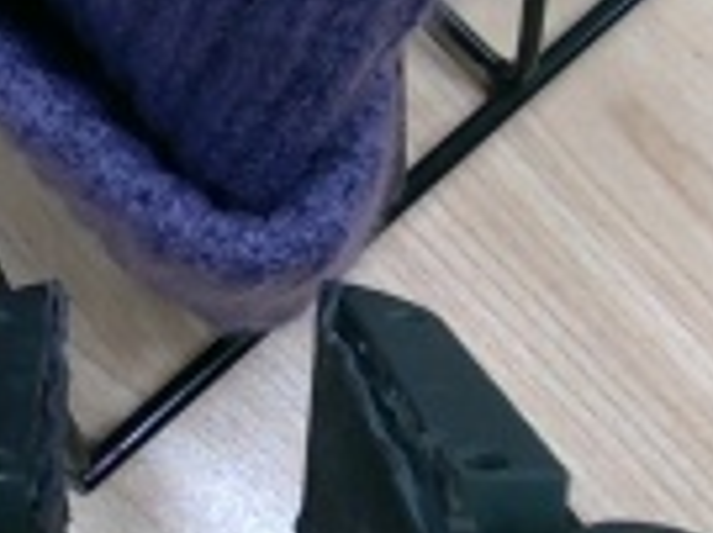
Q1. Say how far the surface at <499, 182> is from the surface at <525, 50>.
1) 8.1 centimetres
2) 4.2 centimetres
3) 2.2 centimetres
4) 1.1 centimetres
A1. 3

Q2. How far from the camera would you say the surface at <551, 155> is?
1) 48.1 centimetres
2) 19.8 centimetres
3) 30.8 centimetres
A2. 2

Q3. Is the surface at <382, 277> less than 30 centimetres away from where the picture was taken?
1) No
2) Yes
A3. 2

